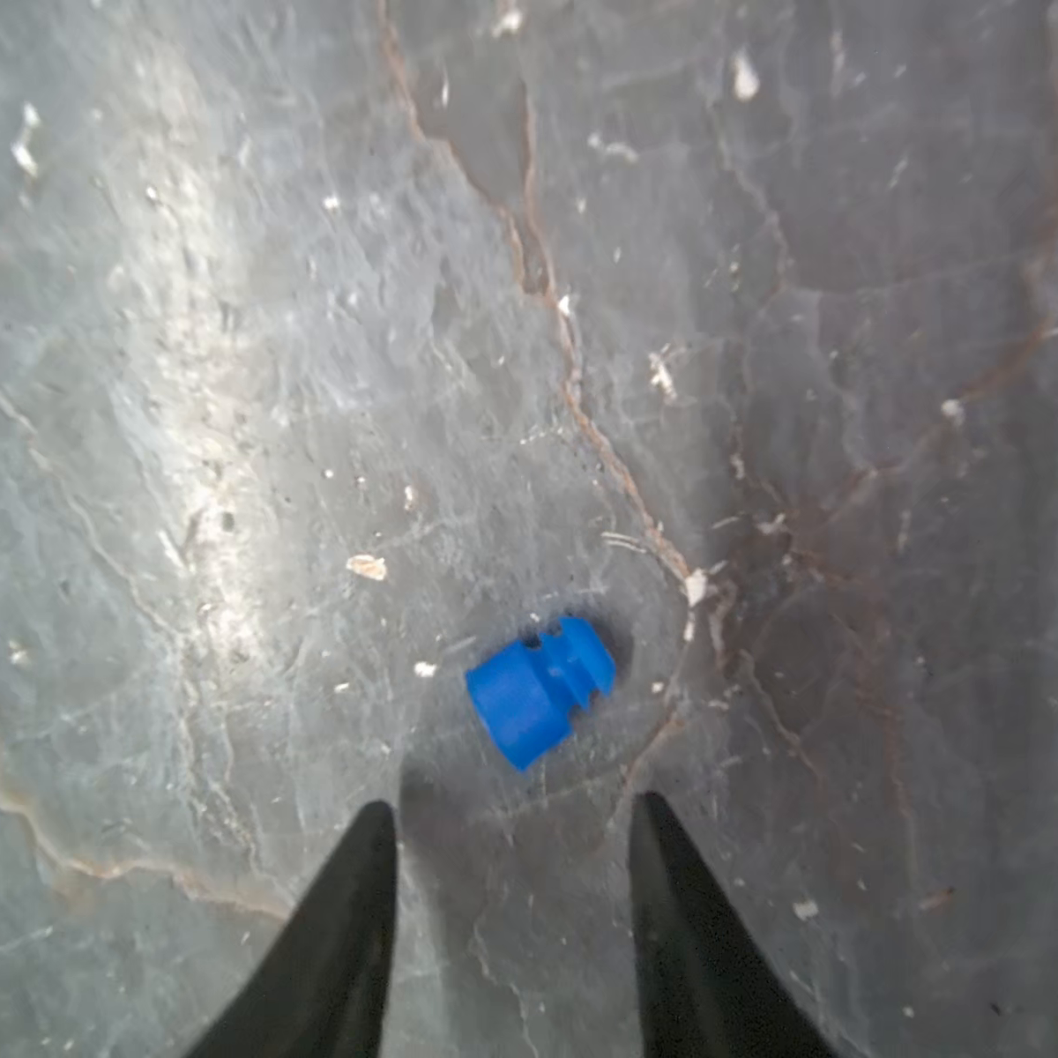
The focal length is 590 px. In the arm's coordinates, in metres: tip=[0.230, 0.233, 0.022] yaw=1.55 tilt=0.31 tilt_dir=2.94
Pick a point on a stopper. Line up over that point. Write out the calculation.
Stopper: pixel (536, 691)
Spot straight below the gripper: (504, 805)
Error right in the image ≈ 0.005 m
Error up in the image ≈ 0.023 m
Image right, in the arm's axes = (cos(yaw), sin(yaw)) = (cos(1.55), sin(1.55)) = (0.021, 1.000)
Image up, in the arm's axes = (-sin(yaw), cos(yaw)) = (-1.000, 0.021)
Move = error right * image right + error up * image up = 0.005 * (0.021, 1.000) + 0.023 * (-1.000, 0.021) = (-0.023, 0.005) m
New position = tip + move = (0.230, 0.233) + (-0.023, 0.005) = (0.207, 0.238) m
Distance to move = sqrt((-0.023)^2 + 0.005^2) = 0.024 m
Already lined up (within 0.02 m)? 0.024 >= 0.02, so no
